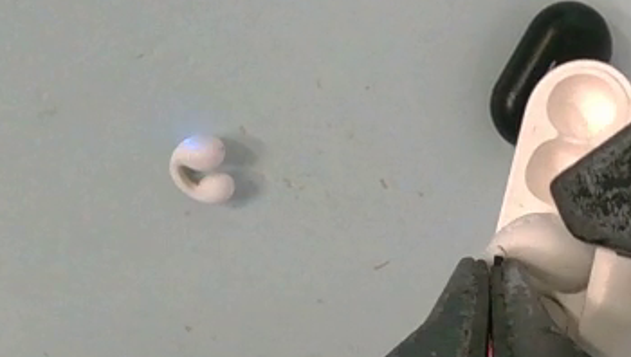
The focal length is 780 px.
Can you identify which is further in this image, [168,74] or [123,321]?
[123,321]

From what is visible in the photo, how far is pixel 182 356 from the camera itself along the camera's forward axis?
1.140 ft

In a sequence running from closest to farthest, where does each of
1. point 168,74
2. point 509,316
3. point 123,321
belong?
point 509,316, point 168,74, point 123,321

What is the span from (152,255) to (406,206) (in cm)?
10.6

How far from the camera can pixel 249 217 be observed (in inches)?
13.26

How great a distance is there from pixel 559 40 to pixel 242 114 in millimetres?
133

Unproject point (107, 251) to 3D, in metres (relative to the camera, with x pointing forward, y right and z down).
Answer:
(0.333, -0.080, 0.029)

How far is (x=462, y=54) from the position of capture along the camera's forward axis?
33.0cm

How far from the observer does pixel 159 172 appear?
32.8cm

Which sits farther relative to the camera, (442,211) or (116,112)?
(442,211)

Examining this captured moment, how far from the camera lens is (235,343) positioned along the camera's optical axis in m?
0.349

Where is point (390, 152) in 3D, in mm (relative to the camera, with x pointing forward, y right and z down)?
(336, 33, -11)

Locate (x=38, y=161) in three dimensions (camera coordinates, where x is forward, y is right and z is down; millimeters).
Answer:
(323, -101, -6)

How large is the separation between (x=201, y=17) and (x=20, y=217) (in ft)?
0.336

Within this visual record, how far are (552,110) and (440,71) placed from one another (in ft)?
0.575

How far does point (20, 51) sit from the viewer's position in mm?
312

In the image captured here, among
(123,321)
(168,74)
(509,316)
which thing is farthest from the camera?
(123,321)

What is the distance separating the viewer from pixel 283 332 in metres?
0.351

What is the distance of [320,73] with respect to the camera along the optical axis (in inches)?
12.81

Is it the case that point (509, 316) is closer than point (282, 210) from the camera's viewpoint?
Yes

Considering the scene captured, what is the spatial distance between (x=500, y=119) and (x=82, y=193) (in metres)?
0.169

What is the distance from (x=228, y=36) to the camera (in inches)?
12.54

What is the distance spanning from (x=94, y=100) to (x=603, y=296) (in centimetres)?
23.8
